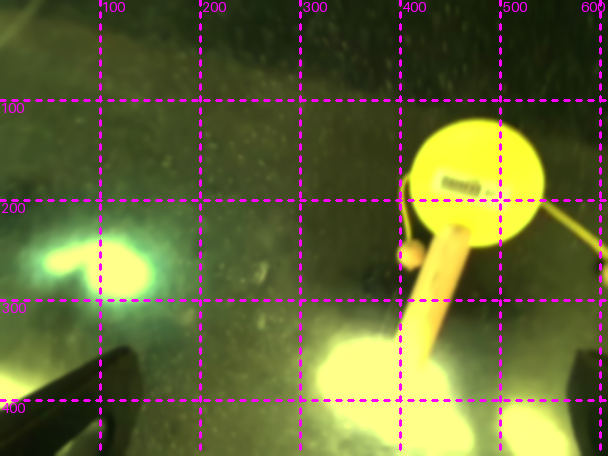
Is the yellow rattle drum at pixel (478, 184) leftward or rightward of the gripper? right
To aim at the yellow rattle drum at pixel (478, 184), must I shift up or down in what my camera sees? up
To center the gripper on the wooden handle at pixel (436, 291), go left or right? right
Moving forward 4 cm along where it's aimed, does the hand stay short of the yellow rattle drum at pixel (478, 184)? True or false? True.
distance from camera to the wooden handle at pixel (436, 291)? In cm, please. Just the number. 15.6
